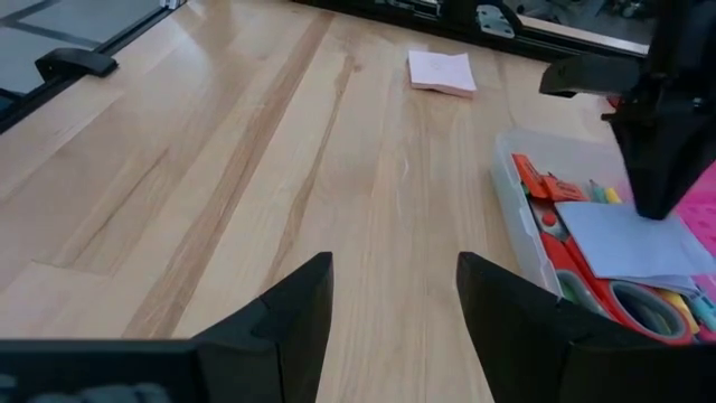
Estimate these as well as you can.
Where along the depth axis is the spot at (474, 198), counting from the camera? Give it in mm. 304 mm, roughly.
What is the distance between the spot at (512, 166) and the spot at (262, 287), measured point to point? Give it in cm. ~20.4 cm
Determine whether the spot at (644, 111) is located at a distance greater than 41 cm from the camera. No.
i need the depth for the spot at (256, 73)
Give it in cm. Somewhere near 37.6 cm.
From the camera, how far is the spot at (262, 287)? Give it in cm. Approximately 21.9 cm.
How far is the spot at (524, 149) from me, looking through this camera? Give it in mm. Somewhere near 323 mm.
